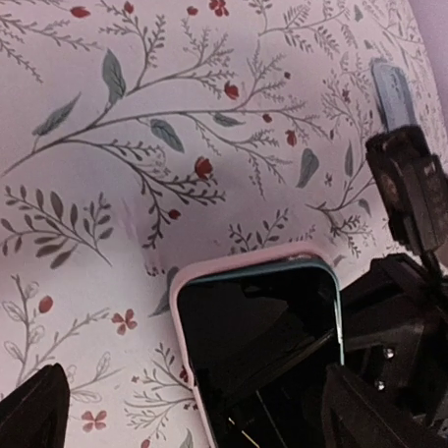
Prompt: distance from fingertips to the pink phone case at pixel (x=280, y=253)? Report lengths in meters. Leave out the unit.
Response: 0.068

